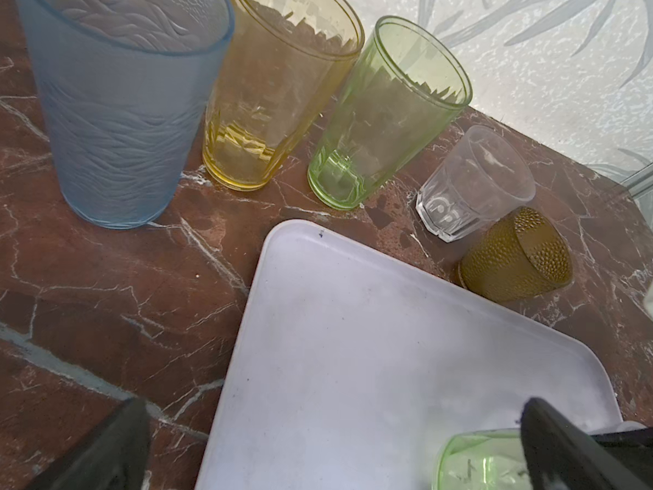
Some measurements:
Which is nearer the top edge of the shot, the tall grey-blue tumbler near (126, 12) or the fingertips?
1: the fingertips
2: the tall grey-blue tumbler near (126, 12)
2
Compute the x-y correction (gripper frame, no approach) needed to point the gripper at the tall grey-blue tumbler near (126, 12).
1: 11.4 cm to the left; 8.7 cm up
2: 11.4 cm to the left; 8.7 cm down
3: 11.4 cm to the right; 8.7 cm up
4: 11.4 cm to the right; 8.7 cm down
1
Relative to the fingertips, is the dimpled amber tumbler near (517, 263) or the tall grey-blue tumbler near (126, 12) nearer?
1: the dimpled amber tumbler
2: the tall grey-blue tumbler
2
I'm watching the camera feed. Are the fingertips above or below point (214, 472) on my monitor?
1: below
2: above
2
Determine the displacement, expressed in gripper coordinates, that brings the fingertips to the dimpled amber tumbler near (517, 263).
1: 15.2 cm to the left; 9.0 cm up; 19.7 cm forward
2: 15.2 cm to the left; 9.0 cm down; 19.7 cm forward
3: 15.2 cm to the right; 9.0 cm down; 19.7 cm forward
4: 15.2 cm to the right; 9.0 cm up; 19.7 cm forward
3
